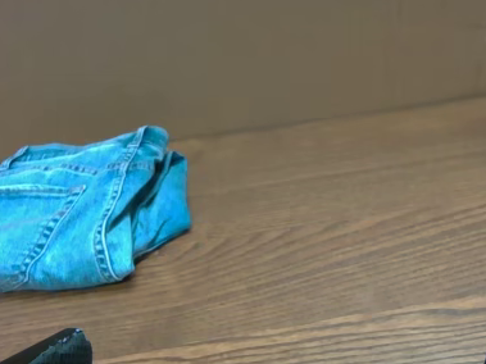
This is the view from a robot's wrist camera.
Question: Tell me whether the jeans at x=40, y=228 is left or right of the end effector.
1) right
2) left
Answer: 2)

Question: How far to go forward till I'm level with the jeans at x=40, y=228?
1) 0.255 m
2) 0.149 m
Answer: 1)

